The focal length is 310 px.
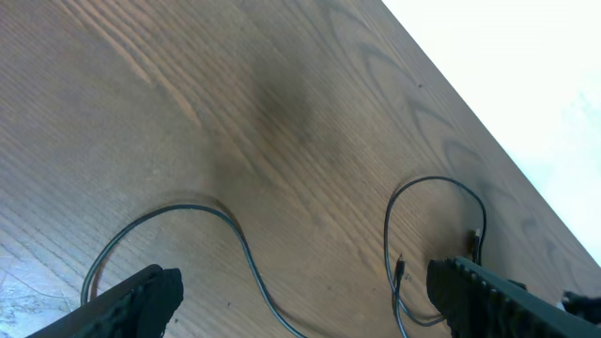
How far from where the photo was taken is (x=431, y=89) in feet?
1.64

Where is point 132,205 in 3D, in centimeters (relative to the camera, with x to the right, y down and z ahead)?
(-15.8, 3.3, 28.1)

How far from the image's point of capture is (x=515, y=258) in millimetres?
540

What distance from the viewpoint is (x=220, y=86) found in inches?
13.23

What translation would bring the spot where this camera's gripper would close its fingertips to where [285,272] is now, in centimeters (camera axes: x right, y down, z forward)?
(-1.9, 8.1, 24.4)

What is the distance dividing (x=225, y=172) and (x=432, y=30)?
15.54 inches

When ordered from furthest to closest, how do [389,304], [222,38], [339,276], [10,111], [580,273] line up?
[580,273]
[389,304]
[339,276]
[222,38]
[10,111]

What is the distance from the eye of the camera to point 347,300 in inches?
14.61

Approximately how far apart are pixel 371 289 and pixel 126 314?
36.3cm

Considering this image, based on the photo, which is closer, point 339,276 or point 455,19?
point 339,276

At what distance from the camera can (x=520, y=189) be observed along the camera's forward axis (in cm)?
58.0

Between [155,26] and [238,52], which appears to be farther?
[238,52]

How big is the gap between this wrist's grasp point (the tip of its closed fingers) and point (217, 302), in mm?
244

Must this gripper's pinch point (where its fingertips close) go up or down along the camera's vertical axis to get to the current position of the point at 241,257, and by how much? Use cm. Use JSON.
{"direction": "down", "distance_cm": 5.9}

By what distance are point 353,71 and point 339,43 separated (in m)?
0.04

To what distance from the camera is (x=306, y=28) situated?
1.319 ft

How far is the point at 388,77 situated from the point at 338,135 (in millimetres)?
138

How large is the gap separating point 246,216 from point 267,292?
0.277 feet

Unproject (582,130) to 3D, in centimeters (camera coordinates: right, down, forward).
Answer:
(43.8, -6.2, 47.2)

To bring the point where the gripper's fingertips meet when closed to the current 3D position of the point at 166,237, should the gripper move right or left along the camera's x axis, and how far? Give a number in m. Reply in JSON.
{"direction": "left", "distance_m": 0.129}

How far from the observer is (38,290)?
0.24 meters

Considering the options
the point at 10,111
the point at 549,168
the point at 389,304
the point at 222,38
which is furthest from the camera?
the point at 549,168

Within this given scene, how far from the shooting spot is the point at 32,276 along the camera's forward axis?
0.792 ft

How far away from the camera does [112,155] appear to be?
0.28 metres

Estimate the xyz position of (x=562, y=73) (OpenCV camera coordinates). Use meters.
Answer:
(0.366, -0.136, 0.427)

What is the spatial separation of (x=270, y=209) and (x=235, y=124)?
0.338 ft

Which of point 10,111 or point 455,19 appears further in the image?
point 455,19
